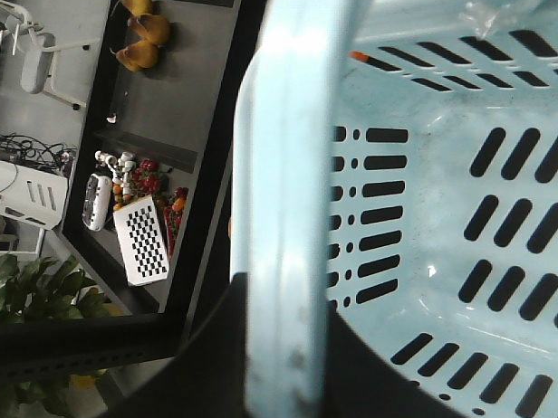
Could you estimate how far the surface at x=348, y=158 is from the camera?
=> 25.8 cm
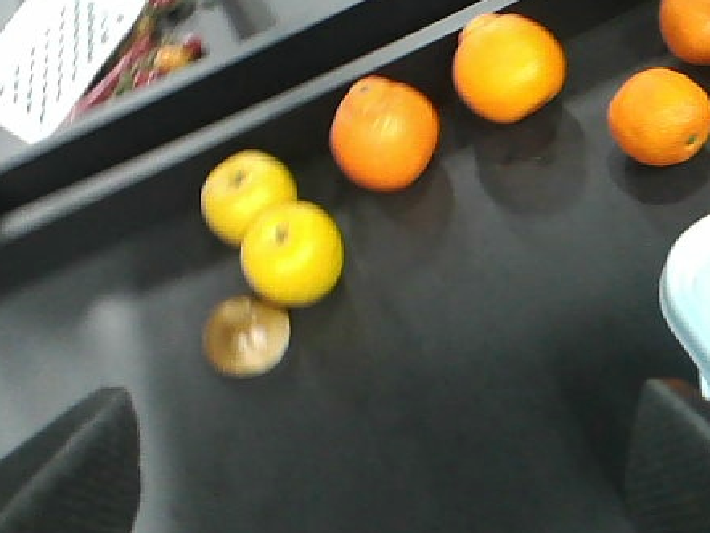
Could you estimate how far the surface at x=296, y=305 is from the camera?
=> 65.9 cm
